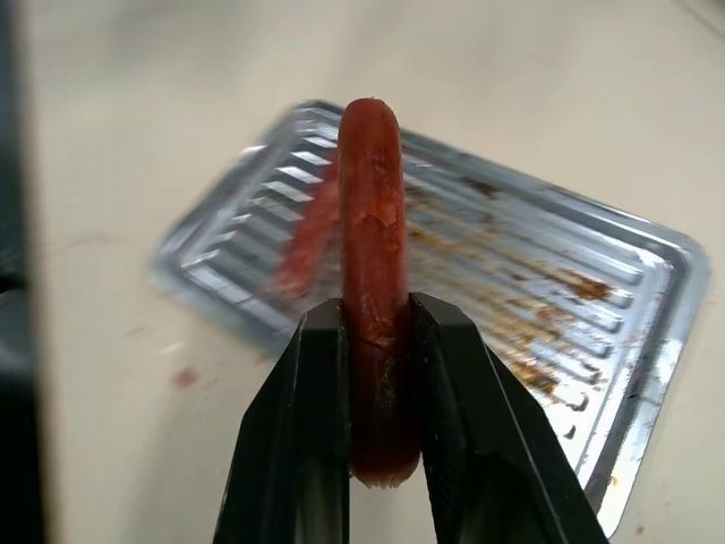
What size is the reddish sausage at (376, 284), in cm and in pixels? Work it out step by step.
True span ~ 8.5 cm
Edges: (367, 98), (387, 485)
Apparent span = sqrt((387 - 367)**2 + (485 - 98)**2) = 388 px
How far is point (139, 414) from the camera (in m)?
0.192
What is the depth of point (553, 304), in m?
0.195
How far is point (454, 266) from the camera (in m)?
0.208
